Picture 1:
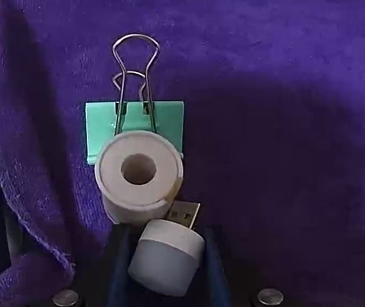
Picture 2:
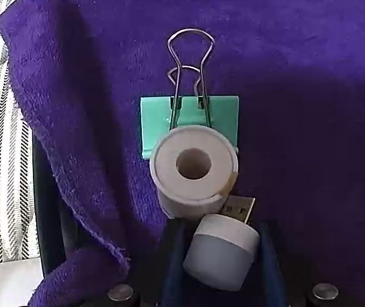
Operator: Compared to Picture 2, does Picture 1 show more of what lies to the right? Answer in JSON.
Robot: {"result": "yes"}
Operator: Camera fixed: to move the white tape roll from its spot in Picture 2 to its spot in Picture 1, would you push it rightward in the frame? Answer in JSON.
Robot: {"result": "no"}
